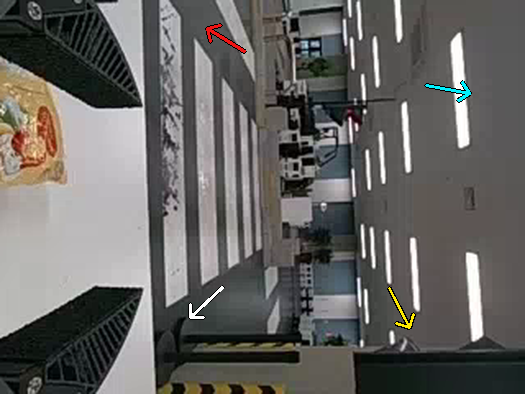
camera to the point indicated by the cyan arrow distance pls Its depth is about 3.68 m.
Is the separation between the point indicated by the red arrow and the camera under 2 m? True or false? false
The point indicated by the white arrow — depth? I'd estimate 2.87 m.
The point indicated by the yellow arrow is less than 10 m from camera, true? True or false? true
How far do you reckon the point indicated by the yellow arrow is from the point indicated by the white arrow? Estimated: 5.17 m.
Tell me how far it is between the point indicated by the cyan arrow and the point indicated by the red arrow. About 2.82 m apart.
